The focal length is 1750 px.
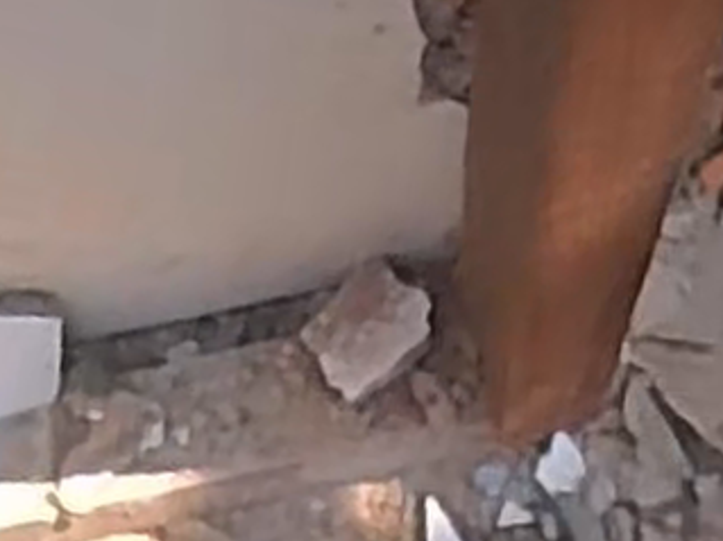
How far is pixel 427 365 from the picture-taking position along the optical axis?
126.4 cm

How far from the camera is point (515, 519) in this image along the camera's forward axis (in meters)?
1.302

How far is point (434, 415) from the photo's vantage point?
1.256 m

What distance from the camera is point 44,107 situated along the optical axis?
1.009 m

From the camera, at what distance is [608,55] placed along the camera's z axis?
2.469 feet

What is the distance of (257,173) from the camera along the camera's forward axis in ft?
3.765

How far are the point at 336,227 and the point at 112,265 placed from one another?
0.165 m

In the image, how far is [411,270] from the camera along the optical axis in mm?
1287

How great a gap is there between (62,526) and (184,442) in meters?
0.104

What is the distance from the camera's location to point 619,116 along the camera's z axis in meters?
0.806

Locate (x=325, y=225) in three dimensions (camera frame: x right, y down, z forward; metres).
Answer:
(-0.026, -0.033, 1.252)

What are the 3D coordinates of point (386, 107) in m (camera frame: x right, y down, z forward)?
(0.016, -0.102, 1.094)

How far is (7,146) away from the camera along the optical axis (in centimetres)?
104.1

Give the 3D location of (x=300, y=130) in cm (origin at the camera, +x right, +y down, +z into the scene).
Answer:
(-3.9, -8.9, 110.7)
